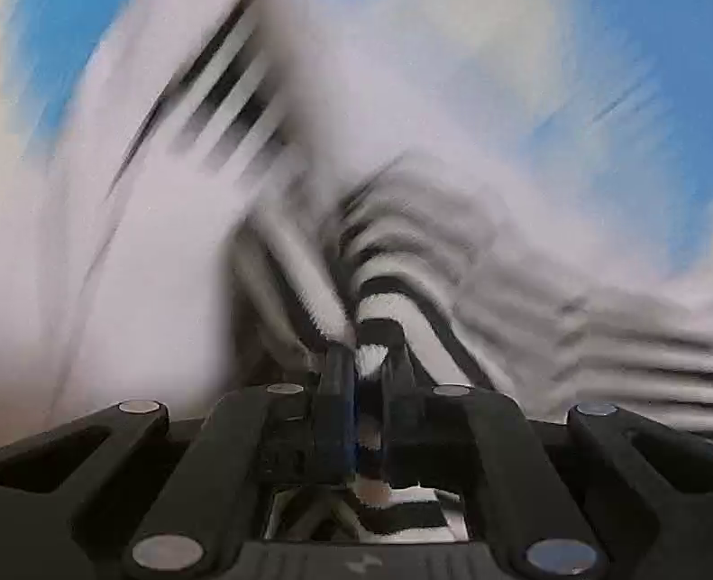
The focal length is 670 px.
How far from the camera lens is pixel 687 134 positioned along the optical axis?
0.427 metres

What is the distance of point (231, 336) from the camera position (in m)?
0.205

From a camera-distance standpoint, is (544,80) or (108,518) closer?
(108,518)

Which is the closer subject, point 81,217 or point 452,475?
point 452,475

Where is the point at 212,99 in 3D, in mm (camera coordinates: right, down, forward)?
(-48, -61, 209)

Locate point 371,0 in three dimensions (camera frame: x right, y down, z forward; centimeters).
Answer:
(0.6, -12.6, 27.4)

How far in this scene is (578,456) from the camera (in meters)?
0.090

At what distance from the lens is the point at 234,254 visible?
0.209 m

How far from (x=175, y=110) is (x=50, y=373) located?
91mm

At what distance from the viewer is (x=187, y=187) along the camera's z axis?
0.203m

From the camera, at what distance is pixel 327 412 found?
0.108 metres

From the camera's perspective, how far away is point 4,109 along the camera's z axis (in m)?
0.178

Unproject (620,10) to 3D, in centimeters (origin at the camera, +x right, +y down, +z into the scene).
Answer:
(18.5, -19.0, 41.0)

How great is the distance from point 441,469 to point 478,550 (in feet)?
0.130

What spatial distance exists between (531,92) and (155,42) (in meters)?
0.206

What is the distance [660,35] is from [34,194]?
0.443 m

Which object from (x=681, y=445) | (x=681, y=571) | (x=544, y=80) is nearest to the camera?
(x=681, y=571)

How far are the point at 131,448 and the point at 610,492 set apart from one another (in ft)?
0.204

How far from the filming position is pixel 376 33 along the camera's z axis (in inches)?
10.70

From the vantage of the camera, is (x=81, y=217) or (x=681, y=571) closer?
(x=681, y=571)

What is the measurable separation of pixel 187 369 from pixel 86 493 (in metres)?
0.125

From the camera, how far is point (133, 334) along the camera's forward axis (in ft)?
0.620

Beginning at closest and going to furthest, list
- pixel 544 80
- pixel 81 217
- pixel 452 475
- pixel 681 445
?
pixel 681 445 < pixel 452 475 < pixel 81 217 < pixel 544 80
